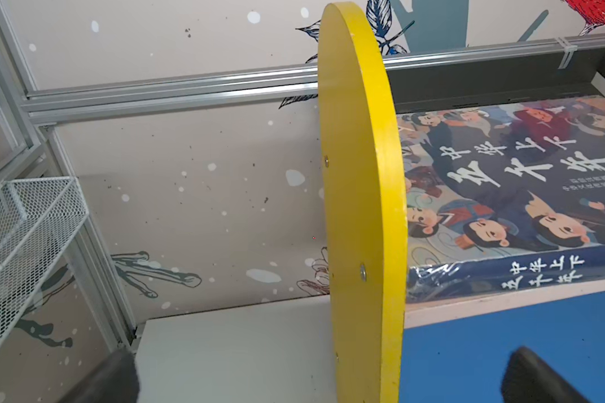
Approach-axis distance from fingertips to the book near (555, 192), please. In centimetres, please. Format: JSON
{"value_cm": 13.5}
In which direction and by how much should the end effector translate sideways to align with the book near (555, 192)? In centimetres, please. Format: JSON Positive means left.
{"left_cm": -14.9}
